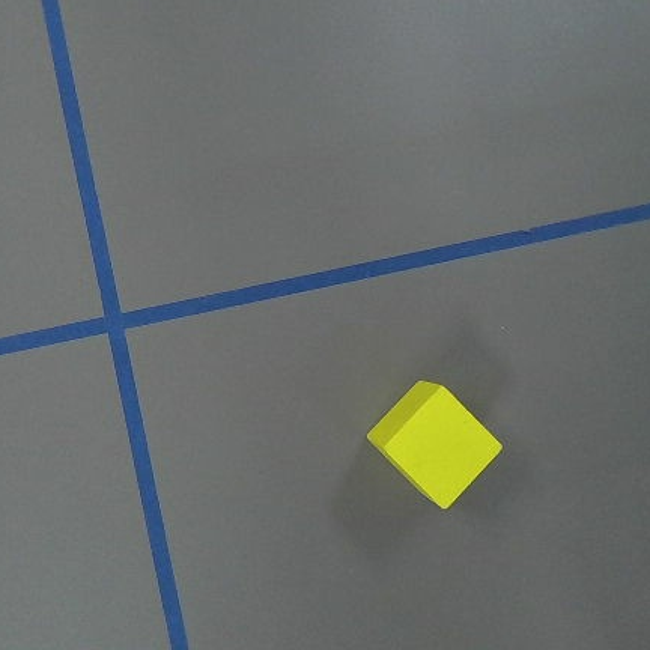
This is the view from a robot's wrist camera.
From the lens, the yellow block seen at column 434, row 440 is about 390 millimeters away.
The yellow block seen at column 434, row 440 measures 63 millimeters across.
